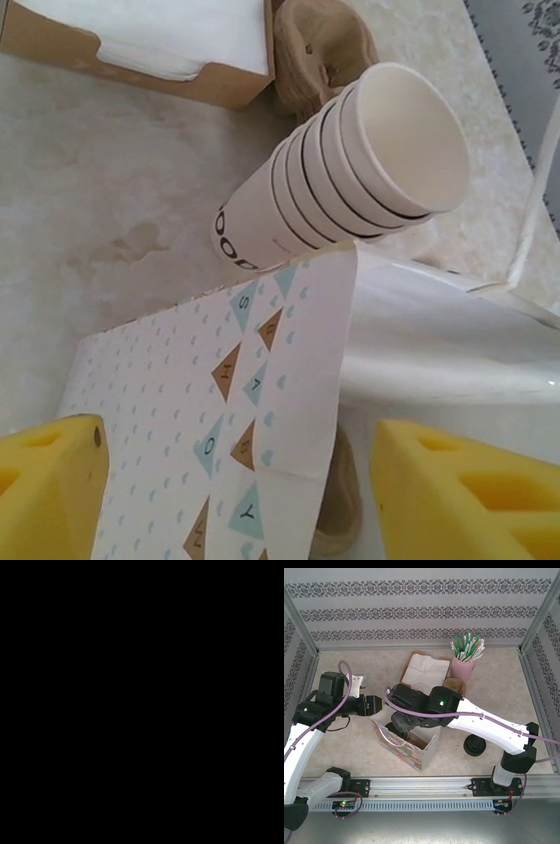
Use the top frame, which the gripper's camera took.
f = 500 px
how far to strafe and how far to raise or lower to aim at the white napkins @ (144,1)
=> left: 0.074 m / up: 0.082 m
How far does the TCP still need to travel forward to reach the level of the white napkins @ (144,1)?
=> 0.362 m
